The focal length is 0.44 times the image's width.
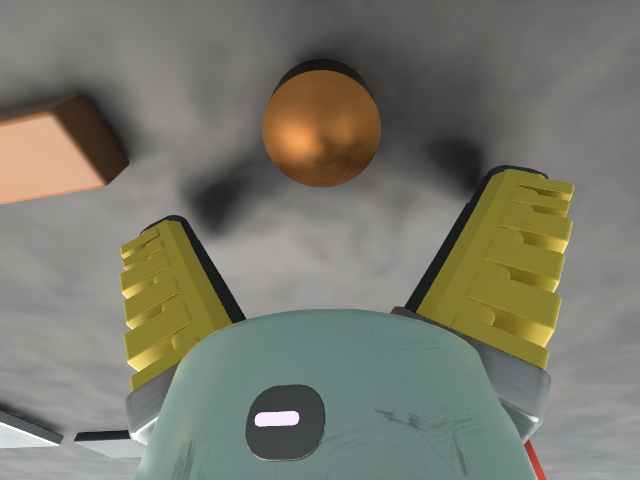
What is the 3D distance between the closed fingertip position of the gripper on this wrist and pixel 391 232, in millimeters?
33

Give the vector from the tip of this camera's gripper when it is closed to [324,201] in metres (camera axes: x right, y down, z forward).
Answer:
(-0.002, -0.010, 0.006)

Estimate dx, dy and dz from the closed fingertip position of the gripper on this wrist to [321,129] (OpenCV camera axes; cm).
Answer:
(-0.4, -2.5, -3.6)

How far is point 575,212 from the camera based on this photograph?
0.414 ft

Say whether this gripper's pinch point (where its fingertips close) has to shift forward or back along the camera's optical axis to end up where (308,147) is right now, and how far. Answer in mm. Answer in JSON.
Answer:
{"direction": "back", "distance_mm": 32}

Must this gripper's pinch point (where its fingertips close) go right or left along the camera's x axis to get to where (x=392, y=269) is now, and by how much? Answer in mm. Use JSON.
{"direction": "right", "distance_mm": 33}

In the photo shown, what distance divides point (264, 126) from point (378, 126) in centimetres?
3.4

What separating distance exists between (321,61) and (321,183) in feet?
0.12

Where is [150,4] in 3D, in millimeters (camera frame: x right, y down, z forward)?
(-47, -65, 82)

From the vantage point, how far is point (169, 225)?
0.358 ft

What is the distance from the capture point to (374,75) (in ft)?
0.30

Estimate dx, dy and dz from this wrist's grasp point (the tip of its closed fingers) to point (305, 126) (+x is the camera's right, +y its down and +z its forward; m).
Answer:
(-0.008, -0.026, -0.036)

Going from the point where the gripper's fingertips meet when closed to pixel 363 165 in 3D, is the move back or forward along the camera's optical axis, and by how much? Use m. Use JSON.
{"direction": "back", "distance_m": 0.023}

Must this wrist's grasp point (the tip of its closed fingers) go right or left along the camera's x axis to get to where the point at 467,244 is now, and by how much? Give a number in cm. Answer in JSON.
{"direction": "right", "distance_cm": 3.3}

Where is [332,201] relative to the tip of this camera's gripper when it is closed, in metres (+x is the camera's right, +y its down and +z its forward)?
(0.001, -0.010, 0.006)

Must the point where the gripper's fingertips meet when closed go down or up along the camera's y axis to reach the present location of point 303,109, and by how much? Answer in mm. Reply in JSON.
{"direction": "up", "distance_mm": 30}

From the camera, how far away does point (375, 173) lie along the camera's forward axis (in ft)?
0.38

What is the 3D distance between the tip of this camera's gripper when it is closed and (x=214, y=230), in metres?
0.06

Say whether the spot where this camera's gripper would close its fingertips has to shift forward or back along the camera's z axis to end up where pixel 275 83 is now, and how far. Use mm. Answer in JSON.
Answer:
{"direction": "back", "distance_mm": 23}

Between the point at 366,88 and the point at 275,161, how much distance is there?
0.114ft
